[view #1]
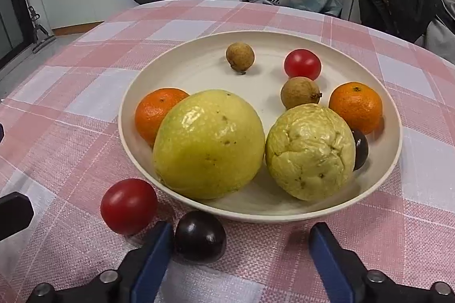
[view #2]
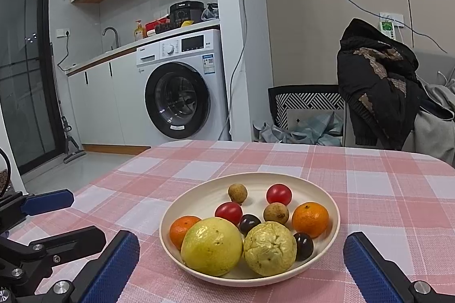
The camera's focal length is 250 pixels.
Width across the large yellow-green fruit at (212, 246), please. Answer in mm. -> The span of the large yellow-green fruit at (212, 246) from edge to edge is 51 millimetres.
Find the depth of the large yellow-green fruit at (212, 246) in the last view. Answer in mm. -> The scene depth at the large yellow-green fruit at (212, 246) in the last view is 191 millimetres.
